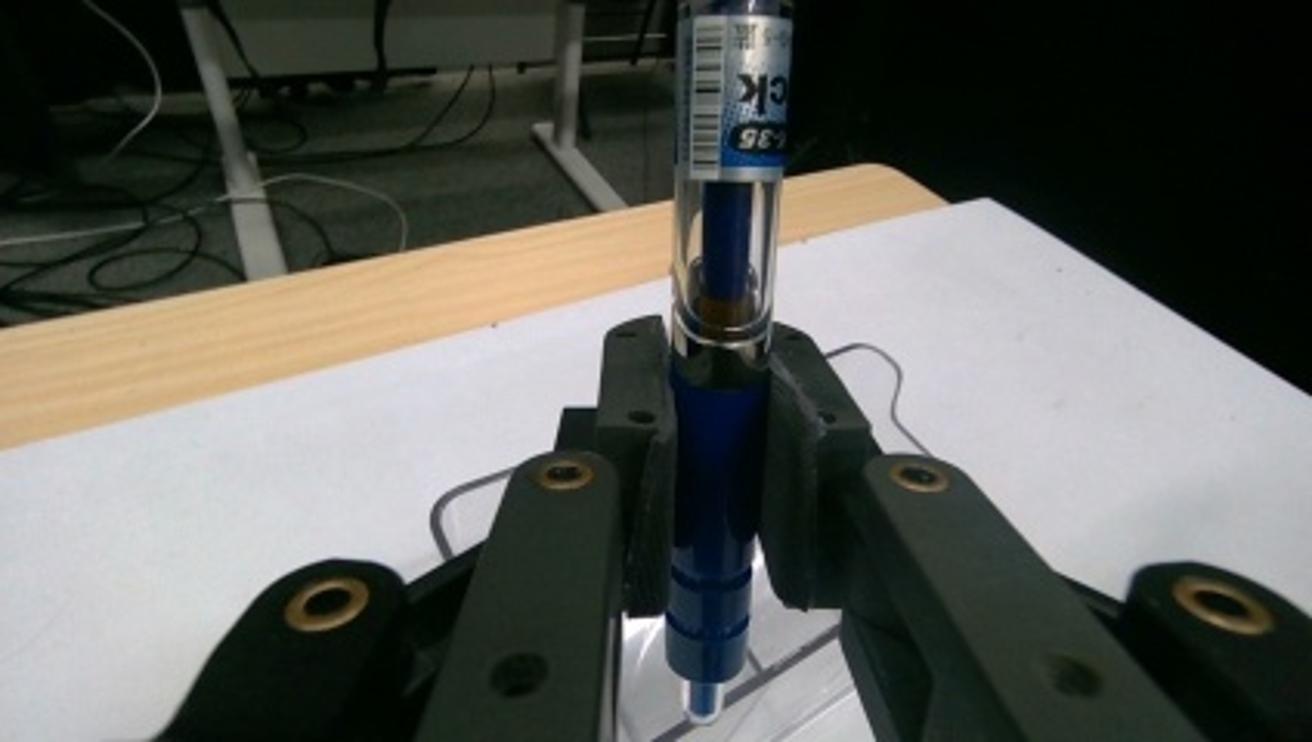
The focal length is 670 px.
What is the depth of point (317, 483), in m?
0.245
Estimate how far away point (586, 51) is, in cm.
210.2
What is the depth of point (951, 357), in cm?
35.7
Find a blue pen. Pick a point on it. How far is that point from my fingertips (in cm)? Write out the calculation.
Where the fingertips would meet: pixel (716, 383), depth ≈ 11.2 cm
Blue pen: pixel (734, 35), depth ≈ 8.3 cm
Forward = object depth - fingertip depth = 8.3 - 11.2 = -2.9 cm
Right of the fingertips ≈ 0.0 cm
Down from the fingertips ≈ -4.3 cm
Straight-line distance = √(forward² + right² + down²) = √((-2.9)² + 0.0² + (-4.3)²) = 5.2 cm
